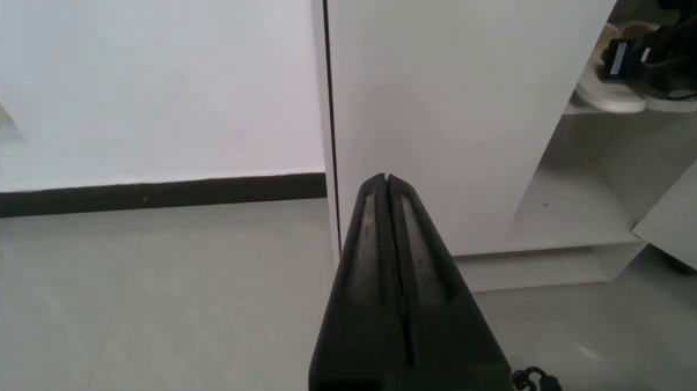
1. how far is point 8,81 from the grey tile floor at 160,303 in real life
Tell me briefly.
The Euclidean distance from the grey tile floor at 160,303 to point 8,81 measures 397 mm.
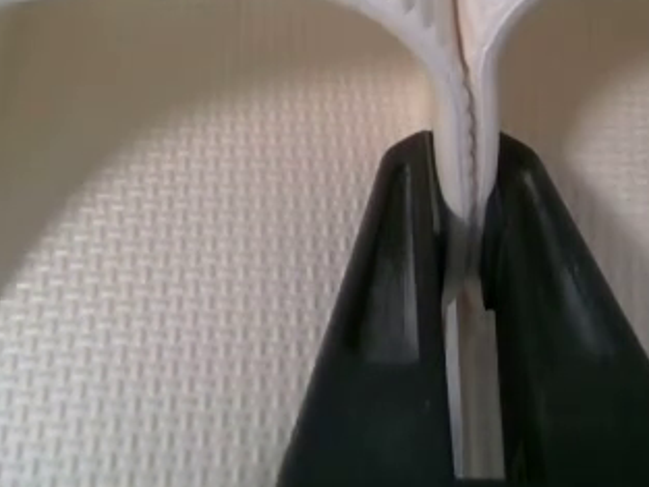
2. how far is point 94,125 from point 280,154 in real life
Tell me briefly.
The Euclidean distance from point 280,154 to point 94,125 measures 47 mm.
